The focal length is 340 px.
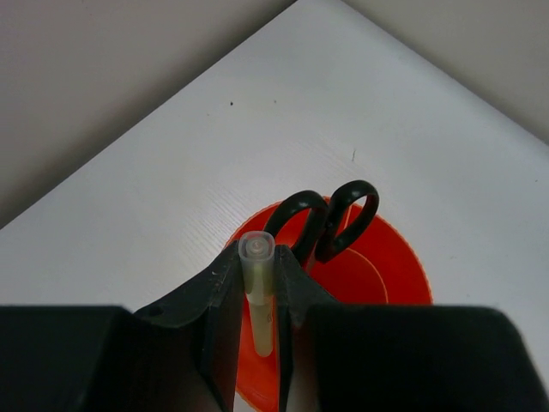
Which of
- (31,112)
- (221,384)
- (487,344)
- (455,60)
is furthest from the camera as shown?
(455,60)

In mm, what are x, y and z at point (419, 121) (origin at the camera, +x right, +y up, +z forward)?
(178, 108, 402)

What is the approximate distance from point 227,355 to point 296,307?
0.040m

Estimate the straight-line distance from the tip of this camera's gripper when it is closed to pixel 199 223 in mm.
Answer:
183

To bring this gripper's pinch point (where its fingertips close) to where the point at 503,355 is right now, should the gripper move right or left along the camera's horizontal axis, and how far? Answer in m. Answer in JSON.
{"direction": "right", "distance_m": 0.027}

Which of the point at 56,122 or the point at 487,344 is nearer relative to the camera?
the point at 487,344

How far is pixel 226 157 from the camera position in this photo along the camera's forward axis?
35.1 cm

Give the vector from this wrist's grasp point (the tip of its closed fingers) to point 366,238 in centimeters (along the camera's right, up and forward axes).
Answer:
(7.9, -0.4, 10.9)

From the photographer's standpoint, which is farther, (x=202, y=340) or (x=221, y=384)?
(x=221, y=384)

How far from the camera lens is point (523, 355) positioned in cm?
3.1

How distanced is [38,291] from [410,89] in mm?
455

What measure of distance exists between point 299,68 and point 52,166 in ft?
0.960

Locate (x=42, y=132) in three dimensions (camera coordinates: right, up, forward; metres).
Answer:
(-0.199, 0.068, 0.288)

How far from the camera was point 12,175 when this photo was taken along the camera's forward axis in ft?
0.964

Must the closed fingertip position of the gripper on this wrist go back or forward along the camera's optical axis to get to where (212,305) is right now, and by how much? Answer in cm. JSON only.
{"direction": "back", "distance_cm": 6.8}

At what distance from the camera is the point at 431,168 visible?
1.243 ft

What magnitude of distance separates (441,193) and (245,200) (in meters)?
0.216

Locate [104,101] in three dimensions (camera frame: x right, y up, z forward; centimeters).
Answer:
(-16.2, 10.6, 32.3)

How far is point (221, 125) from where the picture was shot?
14.33 inches

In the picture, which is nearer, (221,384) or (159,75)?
(221,384)

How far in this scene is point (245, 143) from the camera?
0.359 meters

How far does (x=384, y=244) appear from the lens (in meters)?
0.250

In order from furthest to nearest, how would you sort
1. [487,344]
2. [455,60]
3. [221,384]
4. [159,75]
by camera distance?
1. [455,60]
2. [159,75]
3. [221,384]
4. [487,344]

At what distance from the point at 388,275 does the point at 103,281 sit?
23.9 centimetres

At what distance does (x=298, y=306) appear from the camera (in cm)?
7.8

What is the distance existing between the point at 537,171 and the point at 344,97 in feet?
0.811

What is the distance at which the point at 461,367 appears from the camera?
0.099 feet
